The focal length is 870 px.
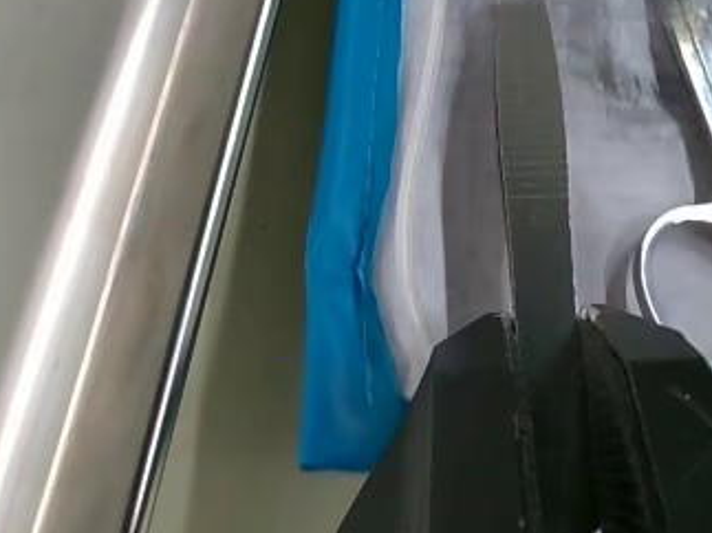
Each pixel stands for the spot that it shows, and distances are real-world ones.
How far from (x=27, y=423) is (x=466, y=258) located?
0.215ft

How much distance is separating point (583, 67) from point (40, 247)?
0.090 m

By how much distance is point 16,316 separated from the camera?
13.6 cm

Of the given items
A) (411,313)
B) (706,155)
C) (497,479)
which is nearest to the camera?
(497,479)

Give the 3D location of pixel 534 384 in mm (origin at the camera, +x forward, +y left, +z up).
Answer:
(92, -19, -13)

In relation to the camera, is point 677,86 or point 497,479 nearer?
point 497,479

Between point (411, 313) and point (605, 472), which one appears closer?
point (605, 472)

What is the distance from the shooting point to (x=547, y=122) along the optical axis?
4.61 inches

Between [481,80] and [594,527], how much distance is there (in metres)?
0.070

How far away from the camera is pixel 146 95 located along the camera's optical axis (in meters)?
0.148

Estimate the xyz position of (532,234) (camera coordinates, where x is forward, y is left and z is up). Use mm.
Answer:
(104, -22, 4)

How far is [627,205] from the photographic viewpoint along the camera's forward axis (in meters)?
0.128

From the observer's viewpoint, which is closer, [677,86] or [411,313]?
[411,313]

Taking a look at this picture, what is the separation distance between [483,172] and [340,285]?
1.14 inches

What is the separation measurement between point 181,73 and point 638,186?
7.8 cm

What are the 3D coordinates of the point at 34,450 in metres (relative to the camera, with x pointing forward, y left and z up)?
(0.126, 0.044, -0.025)

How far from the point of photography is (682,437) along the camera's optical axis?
0.069m

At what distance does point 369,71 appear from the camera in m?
0.122

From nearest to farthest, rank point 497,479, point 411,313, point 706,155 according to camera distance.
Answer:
point 497,479 < point 411,313 < point 706,155

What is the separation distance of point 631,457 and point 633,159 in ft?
0.236

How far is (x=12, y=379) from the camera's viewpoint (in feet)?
0.430

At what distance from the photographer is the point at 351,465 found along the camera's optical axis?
10.0 centimetres

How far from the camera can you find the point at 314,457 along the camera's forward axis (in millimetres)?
101
